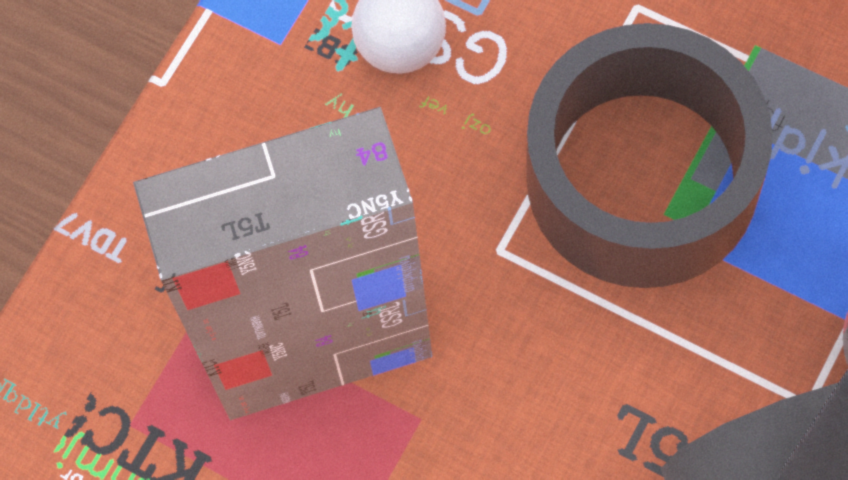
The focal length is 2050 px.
Query: The box at pixel (292, 262) or the ball at pixel (398, 33): which one is nearer the camera?
Result: the box
Query: How far off is point (318, 143) from whoever took this picture? A rough figure will do.
Result: about 68 centimeters
Query: Need depth of point (94, 223) from the camera. A rough figure will do.
Result: about 86 centimeters
Query: Give the depth of point (186, 435) relative to the camera. A rough figure will do.
Result: about 83 centimeters
Query: Taking 41 centimeters as the threshold, is point (530, 166) beyond it from the camera?
Result: yes
Query: How far does point (208, 362) lie from the point of view of this shot? A rough figure will do.
Result: about 76 centimeters
Query: Report the depth value at point (406, 37). A rough figure will do.
Result: about 85 centimeters
Query: Tell me the distance between the camera and point (12, 373). A rough figure will do.
Result: about 84 centimeters
